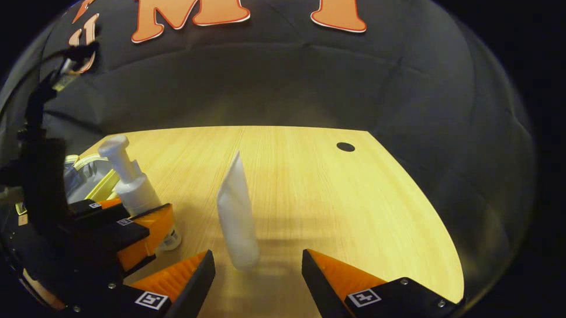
Between pixel (345, 233) and pixel (171, 45), the one closer to the camera is pixel (345, 233).
The range from the camera to the pump bottle at (130, 176) is 14.7 cm.
The camera depth at pixel (361, 121) is 62.7 cm.
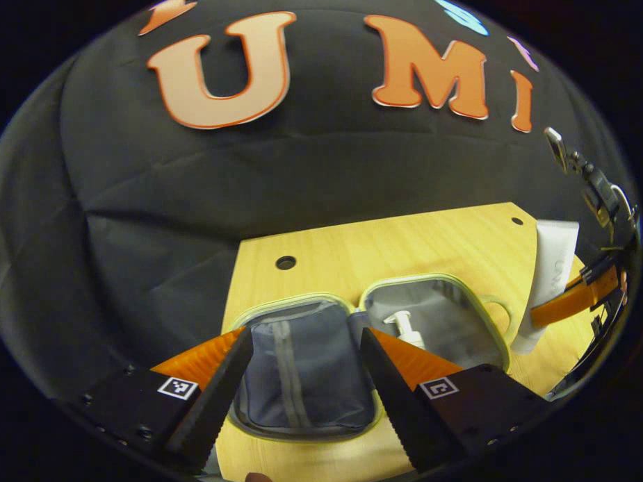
Between the black cloth wall at (279, 176) and the small pale-green suitcase at (438, 279), the one closer to the camera is the small pale-green suitcase.
The range from the camera to pixel (246, 280) is 54.6 cm.
The camera depth at pixel (457, 376) is 7.1 cm.
